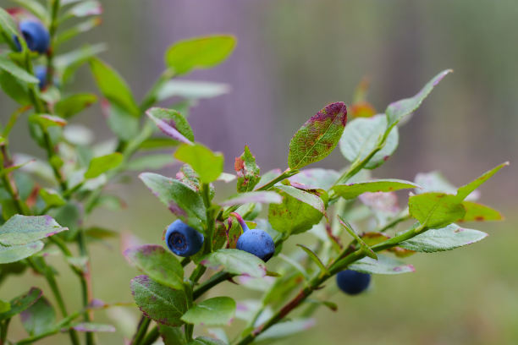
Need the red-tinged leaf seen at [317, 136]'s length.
Measured end to end, the red-tinged leaf seen at [317, 136] is approximately 0.015 m.
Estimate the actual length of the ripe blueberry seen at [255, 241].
The physical length of the ripe blueberry seen at [255, 241] comes to roughly 0.010 m.
